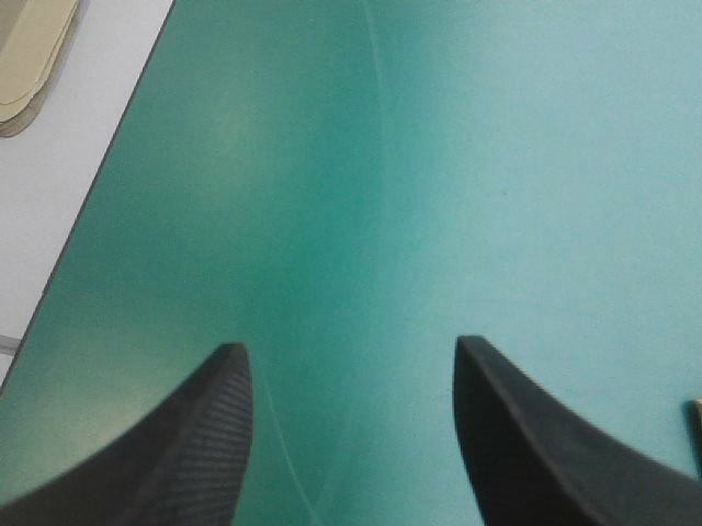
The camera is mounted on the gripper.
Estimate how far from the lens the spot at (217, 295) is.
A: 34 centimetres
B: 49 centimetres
A
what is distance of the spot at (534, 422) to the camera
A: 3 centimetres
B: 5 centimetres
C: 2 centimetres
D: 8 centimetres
D
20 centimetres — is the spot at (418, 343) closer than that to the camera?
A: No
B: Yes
A
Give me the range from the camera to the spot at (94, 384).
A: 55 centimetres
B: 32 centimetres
B
